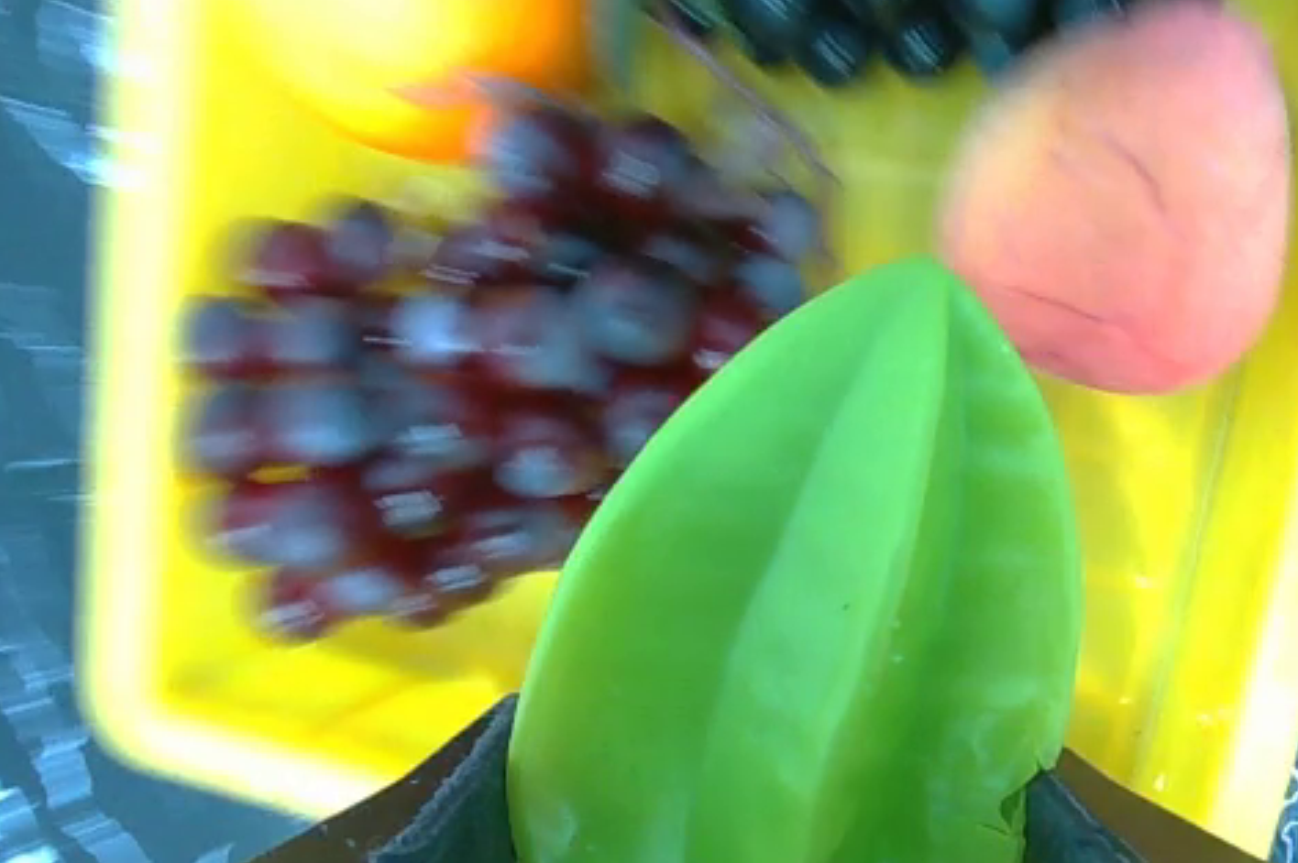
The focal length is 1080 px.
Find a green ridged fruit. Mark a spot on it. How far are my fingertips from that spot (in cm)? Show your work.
Where the fingertips would meet: at (754, 724), depth ≈ 14.9 cm
Green ridged fruit: at (798, 658), depth ≈ 10.0 cm
Forward = object depth - fingertip depth = 10.0 - 14.9 = -4.9 cm
Right of the fingertips ≈ 0.5 cm
Down from the fingertips ≈ -1.2 cm
Total distance = √(forward² + right² + down²) = √((-4.9)² + 0.5² + (-1.2)²) = 5.1 cm
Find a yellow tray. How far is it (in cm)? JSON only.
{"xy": [155, 463], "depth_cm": 23.2}
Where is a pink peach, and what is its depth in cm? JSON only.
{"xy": [1128, 188], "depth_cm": 17.5}
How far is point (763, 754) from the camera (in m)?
0.102
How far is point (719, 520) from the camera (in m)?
0.102
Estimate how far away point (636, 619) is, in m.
0.104
